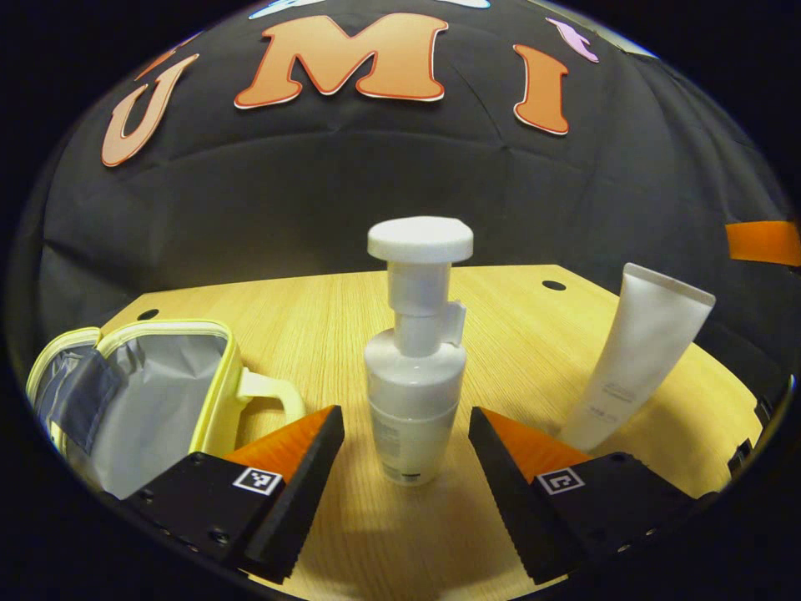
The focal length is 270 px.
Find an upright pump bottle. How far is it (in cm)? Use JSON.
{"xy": [415, 367], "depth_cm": 10.1}
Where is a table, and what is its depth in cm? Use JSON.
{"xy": [524, 334], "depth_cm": 32.3}
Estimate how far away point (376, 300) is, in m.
0.436
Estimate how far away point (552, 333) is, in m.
0.322
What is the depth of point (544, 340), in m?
0.307
